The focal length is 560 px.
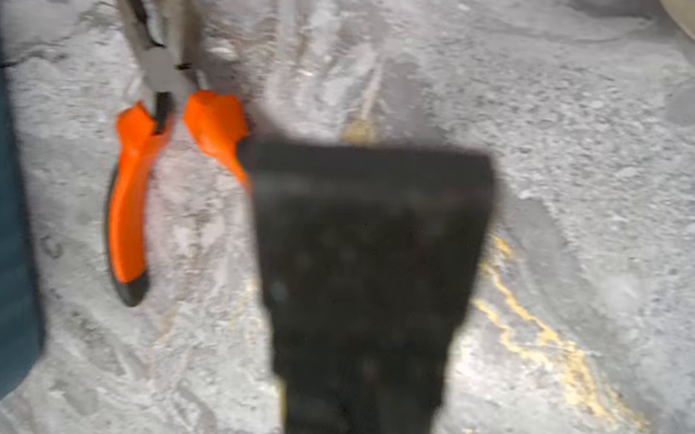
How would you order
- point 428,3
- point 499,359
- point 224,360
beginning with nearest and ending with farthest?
point 428,3, point 499,359, point 224,360

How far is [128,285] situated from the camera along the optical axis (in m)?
0.251

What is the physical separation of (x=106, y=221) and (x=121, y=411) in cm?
10.4

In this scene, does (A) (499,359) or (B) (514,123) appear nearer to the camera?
(B) (514,123)

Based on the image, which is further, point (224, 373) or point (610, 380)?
point (224, 373)

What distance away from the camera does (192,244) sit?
241mm

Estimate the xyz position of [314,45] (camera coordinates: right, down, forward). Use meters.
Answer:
(-0.012, -0.057, 0.192)

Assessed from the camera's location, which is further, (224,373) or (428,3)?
(224,373)

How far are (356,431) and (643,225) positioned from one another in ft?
0.435

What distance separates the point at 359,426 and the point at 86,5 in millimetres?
225

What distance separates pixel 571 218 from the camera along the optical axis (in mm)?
174

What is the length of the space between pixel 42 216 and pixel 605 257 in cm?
25.5

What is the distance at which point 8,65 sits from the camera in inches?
10.22

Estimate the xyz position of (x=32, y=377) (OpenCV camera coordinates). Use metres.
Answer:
(-0.176, 0.082, 0.318)

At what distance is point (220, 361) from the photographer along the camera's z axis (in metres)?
0.253

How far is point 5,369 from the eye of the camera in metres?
0.281

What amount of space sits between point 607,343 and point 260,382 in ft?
0.455

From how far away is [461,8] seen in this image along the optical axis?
169 millimetres

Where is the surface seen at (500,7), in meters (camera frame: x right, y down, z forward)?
(0.046, -0.060, 0.164)

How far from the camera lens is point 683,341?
17.2 centimetres

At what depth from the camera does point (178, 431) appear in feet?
0.910

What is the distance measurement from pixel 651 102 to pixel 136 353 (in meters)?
0.240

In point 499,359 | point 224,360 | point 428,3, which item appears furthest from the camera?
point 224,360
